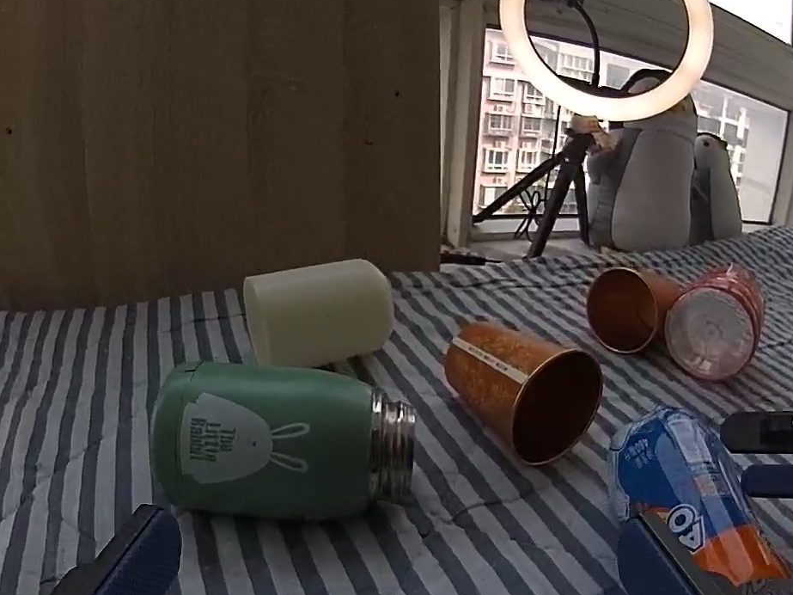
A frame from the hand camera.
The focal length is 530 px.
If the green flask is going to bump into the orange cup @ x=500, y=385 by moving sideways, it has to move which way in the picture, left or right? right
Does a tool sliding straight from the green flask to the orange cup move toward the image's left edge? no
